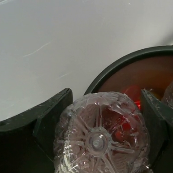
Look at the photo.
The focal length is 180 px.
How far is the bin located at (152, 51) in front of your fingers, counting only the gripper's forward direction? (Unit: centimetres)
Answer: 6.5 centimetres
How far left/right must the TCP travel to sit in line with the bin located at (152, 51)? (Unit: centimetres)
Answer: Right: 5.0 centimetres
